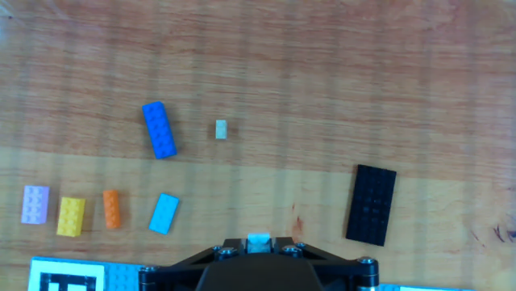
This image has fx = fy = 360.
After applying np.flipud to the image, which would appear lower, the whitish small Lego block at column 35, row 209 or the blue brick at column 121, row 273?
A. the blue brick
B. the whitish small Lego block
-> B
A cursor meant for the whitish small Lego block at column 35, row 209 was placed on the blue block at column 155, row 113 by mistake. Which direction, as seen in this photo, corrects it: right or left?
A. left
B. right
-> A
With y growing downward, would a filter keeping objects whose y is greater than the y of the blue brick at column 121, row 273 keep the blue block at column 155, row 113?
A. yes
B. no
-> B
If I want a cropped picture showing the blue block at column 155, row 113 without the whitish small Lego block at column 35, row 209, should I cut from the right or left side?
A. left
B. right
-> A
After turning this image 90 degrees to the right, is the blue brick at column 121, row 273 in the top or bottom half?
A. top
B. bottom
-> A
